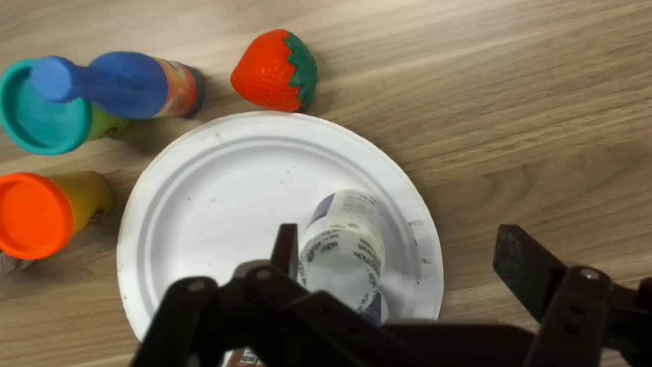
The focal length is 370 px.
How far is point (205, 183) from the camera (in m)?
0.26
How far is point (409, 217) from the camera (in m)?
0.23
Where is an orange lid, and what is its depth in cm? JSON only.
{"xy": [34, 207], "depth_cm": 21.7}
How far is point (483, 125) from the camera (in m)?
0.24
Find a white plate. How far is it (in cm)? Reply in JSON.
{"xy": [241, 179], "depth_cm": 25.4}
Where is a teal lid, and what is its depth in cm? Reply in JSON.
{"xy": [46, 125], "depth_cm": 20.7}
